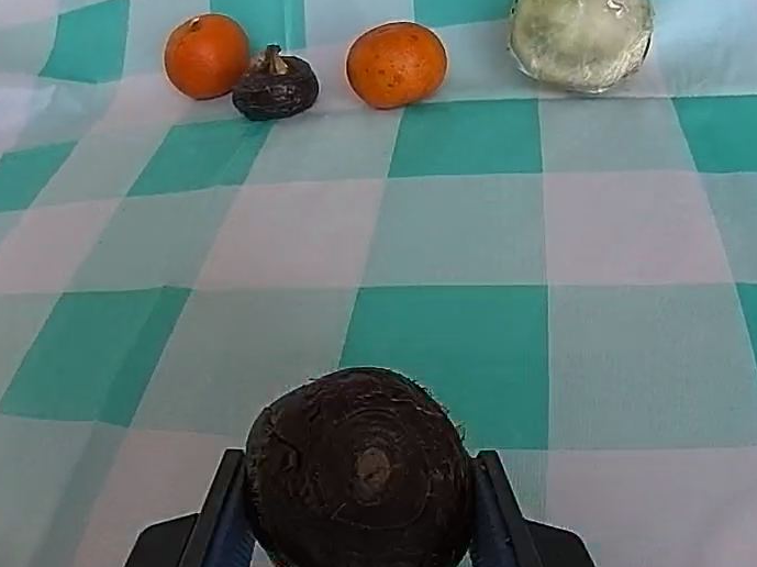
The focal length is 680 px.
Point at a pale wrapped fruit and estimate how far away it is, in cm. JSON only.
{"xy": [581, 39], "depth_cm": 24.8}
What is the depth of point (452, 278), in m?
0.202
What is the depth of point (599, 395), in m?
0.163
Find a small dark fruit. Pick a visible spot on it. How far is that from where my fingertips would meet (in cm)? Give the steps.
Where the fingertips would meet: pixel (365, 491), depth: about 12.9 cm
Small dark fruit: pixel (276, 88), depth: about 28.2 cm
Ahead = object depth - fingertip depth = 28.2 - 12.9 = 15.3 cm
Right of the fingertips: about -3.7 cm
Down from the fingertips: about -13.0 cm
Total distance = sqrt(ahead^2 + right^2 + down^2) = sqrt(15.3^2 + (-3.7)^2 + (-13.0)^2) = 20.4 cm
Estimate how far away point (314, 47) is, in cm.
32.9
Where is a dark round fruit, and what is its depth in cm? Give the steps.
Pixel: (362, 506)
Edge pixels: (245, 489), (475, 483)
Apparent size = sqrt((475 - 245)^2 + (489 - 483)^2) = 230 px
True size: about 3.9 cm
Distance from the camera = focal length * true size / apparent size = 680 * 3.9 / 230 = 11.5 cm
